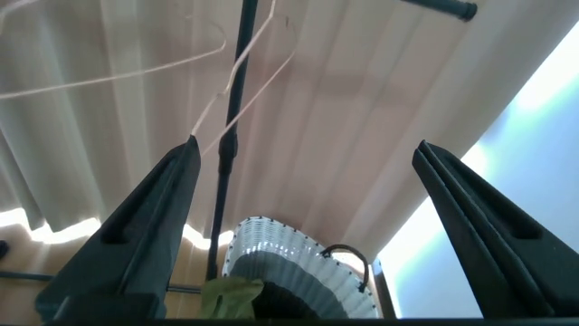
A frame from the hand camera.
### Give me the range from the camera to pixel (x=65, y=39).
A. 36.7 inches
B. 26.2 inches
B.

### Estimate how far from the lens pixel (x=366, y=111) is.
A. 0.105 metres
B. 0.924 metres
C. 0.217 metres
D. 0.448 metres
B.

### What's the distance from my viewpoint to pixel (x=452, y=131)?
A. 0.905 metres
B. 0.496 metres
A.

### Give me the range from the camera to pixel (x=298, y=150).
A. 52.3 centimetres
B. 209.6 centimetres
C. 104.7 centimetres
C.

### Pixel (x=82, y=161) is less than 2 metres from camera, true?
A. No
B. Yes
B.

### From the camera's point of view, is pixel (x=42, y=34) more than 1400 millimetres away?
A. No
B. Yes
A.

